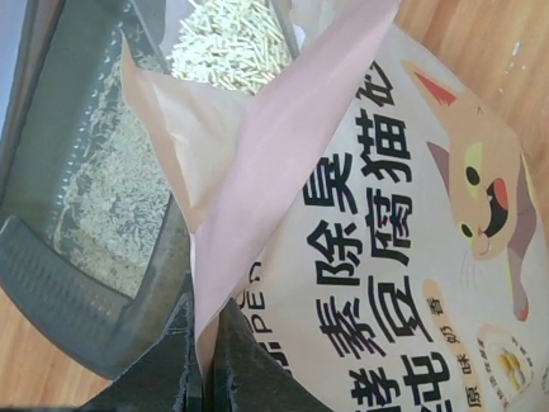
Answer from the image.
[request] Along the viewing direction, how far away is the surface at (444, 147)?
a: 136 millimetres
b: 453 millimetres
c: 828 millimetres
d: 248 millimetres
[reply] d: 248 millimetres
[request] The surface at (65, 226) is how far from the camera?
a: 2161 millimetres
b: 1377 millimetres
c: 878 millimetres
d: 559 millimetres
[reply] d: 559 millimetres
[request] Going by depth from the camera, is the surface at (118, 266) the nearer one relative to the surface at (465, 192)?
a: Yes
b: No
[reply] b: No
